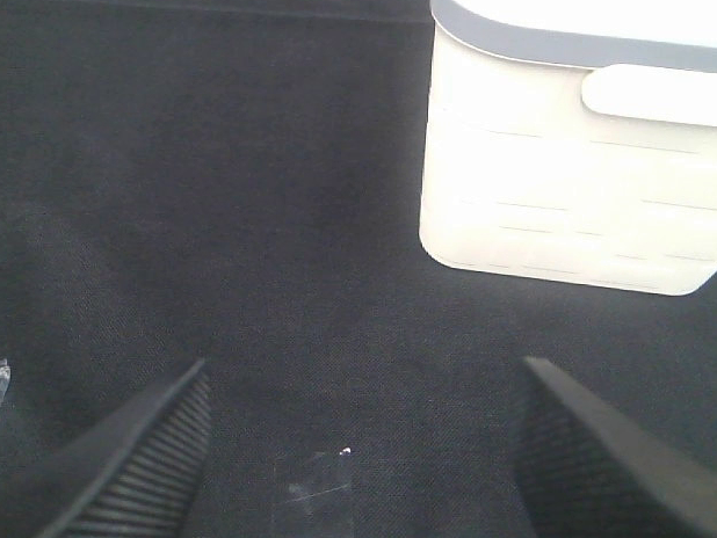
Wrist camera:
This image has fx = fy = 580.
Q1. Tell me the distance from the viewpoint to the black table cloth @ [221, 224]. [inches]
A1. About 17.9 inches

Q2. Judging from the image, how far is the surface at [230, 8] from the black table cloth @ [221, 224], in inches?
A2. About 12.5 inches

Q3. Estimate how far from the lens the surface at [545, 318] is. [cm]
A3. About 41.7 centimetres

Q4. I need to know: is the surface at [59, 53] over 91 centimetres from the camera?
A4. No

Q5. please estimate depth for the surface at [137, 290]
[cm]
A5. About 41.4 centimetres

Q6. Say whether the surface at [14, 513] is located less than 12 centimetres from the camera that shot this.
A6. Yes

